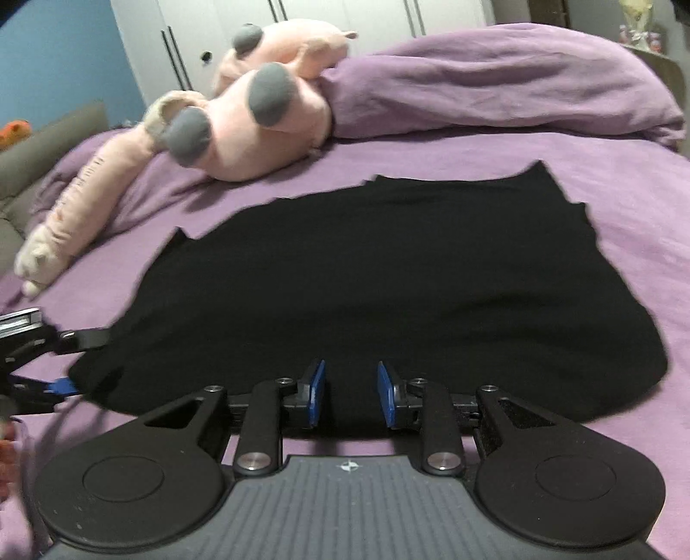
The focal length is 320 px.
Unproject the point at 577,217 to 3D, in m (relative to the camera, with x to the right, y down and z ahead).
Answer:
(0.186, -0.062, 0.212)

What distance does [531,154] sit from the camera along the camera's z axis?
336 millimetres

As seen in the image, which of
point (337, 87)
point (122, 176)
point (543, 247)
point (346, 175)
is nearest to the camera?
point (543, 247)

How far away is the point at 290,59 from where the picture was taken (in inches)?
19.87

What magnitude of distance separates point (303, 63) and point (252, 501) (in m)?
0.62

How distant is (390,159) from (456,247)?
0.854 ft

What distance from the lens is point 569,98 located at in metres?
0.34

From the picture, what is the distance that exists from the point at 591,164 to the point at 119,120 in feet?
8.30

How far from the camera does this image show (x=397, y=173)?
385 mm

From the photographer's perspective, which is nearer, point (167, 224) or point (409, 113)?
point (409, 113)

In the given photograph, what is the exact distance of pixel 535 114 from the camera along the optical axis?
1.224 feet

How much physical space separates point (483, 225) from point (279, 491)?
0.24 meters

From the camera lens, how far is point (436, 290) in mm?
198

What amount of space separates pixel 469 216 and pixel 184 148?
0.46 metres

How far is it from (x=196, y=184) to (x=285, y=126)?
0.908ft

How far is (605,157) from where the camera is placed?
293 millimetres

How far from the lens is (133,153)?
1.833 ft

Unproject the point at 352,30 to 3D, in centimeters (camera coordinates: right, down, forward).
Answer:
(0.8, -158.8, 146.3)

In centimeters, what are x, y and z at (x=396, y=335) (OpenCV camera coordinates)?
(2.6, 2.4, 18.2)

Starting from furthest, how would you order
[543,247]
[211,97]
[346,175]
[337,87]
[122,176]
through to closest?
1. [211,97]
2. [122,176]
3. [337,87]
4. [346,175]
5. [543,247]

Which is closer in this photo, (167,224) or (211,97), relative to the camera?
(167,224)

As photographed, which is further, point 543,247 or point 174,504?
point 543,247

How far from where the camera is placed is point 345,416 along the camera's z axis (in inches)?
5.41
